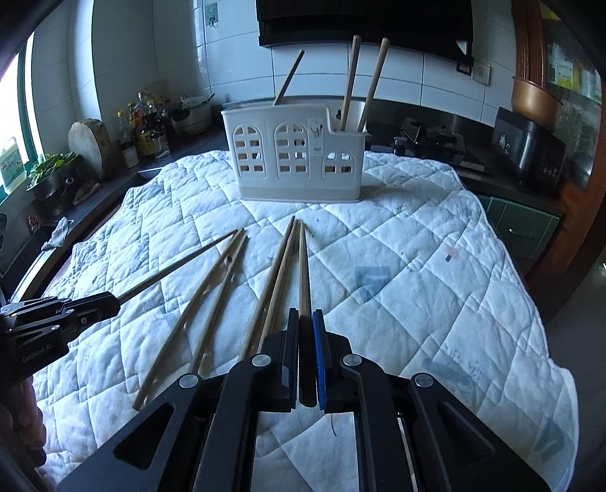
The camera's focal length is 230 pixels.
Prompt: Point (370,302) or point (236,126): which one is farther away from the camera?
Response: Point (236,126)

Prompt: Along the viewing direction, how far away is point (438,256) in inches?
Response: 9.6 inches

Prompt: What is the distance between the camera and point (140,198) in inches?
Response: 15.7 inches

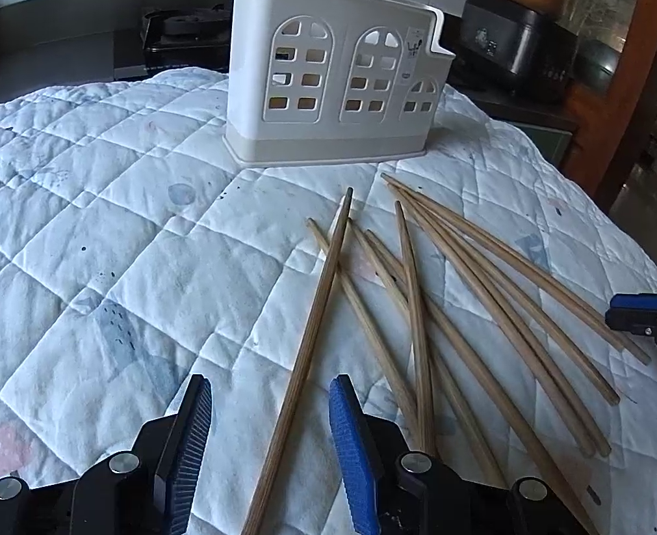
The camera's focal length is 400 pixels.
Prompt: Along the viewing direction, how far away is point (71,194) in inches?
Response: 9.4 inches

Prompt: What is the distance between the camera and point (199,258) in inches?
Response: 8.6 inches

